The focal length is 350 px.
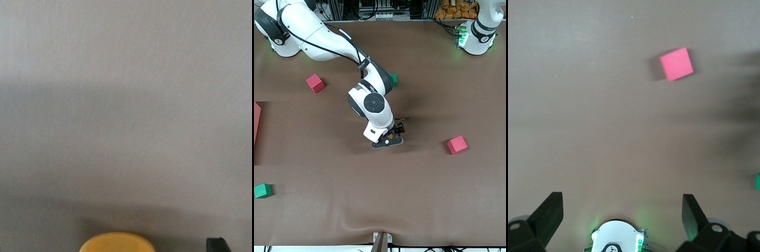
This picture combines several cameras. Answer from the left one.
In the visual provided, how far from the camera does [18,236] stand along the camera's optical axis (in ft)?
0.659

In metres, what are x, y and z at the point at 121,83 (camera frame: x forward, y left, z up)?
(0.184, 0.002, 0.022)

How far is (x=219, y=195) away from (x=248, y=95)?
53 mm

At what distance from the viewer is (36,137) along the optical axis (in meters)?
0.194

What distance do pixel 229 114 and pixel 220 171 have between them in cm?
3.0

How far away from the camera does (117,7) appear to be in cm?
18.1

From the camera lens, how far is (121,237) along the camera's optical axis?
183 millimetres

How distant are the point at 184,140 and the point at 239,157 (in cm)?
2.9

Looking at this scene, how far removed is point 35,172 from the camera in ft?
0.644

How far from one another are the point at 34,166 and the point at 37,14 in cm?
8.3

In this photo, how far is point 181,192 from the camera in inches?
7.30

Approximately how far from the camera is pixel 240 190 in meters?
0.181

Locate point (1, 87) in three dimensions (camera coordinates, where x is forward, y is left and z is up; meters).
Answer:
(0.193, 0.069, 0.021)

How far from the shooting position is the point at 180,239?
0.188 m

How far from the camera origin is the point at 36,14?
0.610 feet

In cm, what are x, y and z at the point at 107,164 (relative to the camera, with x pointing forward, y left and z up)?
(19.0, 1.0, -2.1)

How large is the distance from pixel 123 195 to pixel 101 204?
0.013 metres

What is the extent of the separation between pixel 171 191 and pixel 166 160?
17 millimetres
